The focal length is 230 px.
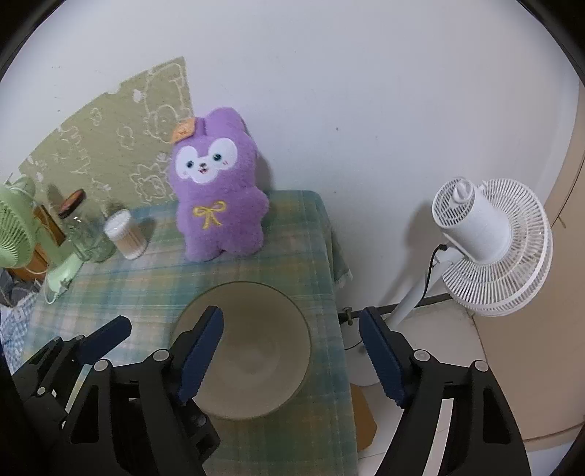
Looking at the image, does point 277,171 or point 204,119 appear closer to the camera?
point 204,119

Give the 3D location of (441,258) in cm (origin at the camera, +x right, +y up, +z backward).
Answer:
(28.5, -1.5, -35.7)

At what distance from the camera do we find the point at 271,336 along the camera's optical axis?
0.625 ft

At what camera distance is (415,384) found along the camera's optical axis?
2.42 inches

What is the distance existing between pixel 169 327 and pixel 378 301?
782mm

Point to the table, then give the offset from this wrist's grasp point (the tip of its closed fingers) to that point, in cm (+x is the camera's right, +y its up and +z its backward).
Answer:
(314,234), offset (3.4, 6.0, -20.1)

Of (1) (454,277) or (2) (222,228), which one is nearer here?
(2) (222,228)

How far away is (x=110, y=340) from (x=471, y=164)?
0.660 meters

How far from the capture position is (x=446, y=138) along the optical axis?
0.326 m

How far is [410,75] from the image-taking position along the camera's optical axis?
0.242 metres

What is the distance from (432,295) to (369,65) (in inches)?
38.96

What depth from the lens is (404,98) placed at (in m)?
0.277

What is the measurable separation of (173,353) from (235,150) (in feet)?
0.863

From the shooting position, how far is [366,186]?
1.378 ft

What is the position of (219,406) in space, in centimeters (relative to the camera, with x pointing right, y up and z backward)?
(-5.4, -11.9, -13.7)

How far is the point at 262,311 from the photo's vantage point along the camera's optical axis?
19.9cm

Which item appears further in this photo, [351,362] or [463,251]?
[351,362]

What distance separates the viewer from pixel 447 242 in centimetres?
34.8

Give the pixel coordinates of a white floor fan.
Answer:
(489, 245)
